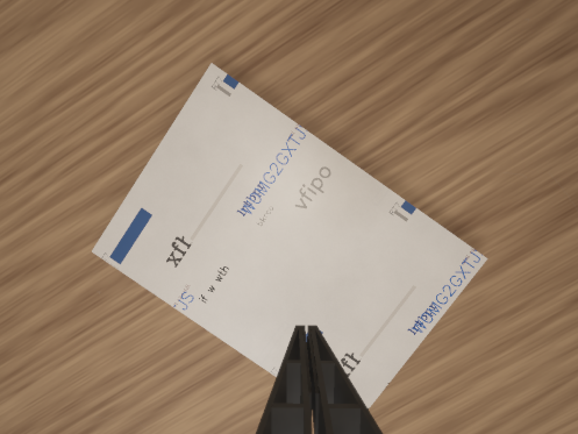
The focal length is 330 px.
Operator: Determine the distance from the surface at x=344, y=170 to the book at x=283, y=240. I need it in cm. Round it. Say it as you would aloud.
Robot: five centimetres
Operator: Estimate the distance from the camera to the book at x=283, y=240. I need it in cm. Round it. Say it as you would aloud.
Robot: twenty centimetres
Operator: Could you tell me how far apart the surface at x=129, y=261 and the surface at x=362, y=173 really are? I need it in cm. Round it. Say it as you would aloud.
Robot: fifteen centimetres
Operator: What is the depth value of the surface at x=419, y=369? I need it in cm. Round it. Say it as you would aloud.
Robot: twenty-one centimetres
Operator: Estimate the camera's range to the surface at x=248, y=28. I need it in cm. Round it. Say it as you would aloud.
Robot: nineteen centimetres
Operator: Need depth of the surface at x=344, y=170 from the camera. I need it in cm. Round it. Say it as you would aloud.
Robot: nineteen centimetres
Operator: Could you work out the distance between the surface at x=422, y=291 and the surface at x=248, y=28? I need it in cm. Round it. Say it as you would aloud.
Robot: nineteen centimetres
